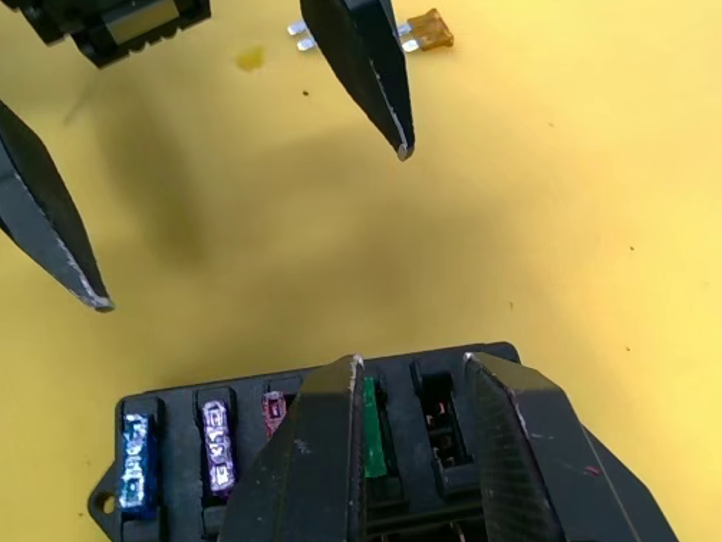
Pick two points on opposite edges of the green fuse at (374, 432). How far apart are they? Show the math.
Physical size ~ 2.2 cm
Edge pixels: (372, 378), (376, 476)
Size in the image = sqrt((376 - 372)**2 + (476 - 378)**2) = 98 px
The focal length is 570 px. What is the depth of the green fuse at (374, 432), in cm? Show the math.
Distance from the camera = focal length * physical size / size in the image = 570 * 2.2 / 98 = 12.8 cm
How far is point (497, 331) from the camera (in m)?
0.161
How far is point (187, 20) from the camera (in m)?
0.152
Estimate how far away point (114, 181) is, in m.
0.179
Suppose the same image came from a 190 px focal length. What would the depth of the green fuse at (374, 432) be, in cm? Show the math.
Distance from the camera = focal length * physical size / size in the image = 190 * 2.2 / 98 = 4.3 cm
